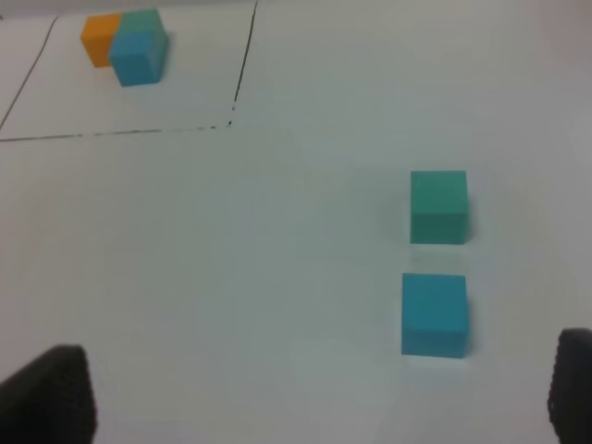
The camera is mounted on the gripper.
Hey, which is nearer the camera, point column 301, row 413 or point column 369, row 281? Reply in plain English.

Between point column 369, row 281 and point column 301, row 413, the nearer to the camera turns out to be point column 301, row 413.

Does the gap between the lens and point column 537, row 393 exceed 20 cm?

Yes

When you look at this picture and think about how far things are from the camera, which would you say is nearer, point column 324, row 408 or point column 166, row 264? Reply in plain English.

Between point column 324, row 408 and point column 166, row 264, the one that comes first in depth is point column 324, row 408.

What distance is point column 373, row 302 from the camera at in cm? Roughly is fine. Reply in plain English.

The distance between the lens and point column 373, row 302 is 41 cm.

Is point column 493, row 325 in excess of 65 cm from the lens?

No

